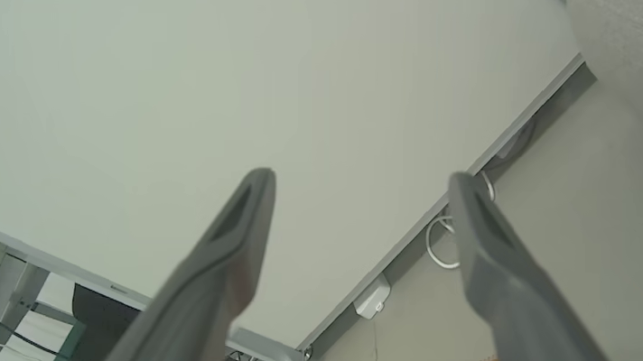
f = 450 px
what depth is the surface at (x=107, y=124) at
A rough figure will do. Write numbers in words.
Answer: seventy-eight centimetres
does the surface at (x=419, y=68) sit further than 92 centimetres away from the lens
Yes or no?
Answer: no
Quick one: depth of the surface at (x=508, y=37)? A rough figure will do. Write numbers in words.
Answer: sixty-nine centimetres
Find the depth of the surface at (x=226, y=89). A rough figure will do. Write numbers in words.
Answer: seventy-four centimetres
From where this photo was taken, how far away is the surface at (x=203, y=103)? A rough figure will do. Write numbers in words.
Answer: seventy-five centimetres
